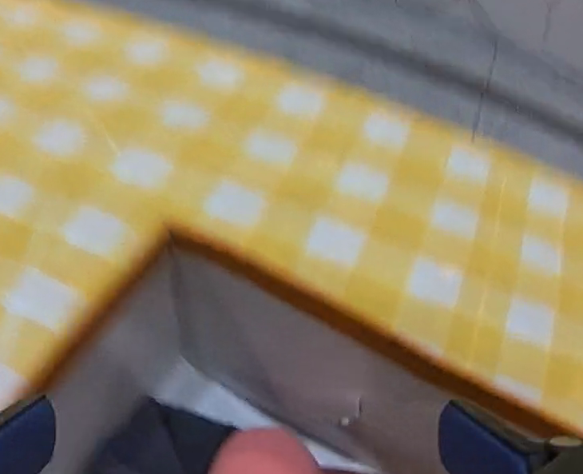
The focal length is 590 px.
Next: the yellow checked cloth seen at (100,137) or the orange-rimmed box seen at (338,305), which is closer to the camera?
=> The orange-rimmed box
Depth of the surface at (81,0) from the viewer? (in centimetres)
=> 120.2 centimetres
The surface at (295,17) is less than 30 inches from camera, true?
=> No
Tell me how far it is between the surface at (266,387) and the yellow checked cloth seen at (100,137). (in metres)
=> 0.209 metres
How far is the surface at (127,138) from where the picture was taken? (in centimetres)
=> 37.3 centimetres
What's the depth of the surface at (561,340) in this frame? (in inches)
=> 12.7 inches
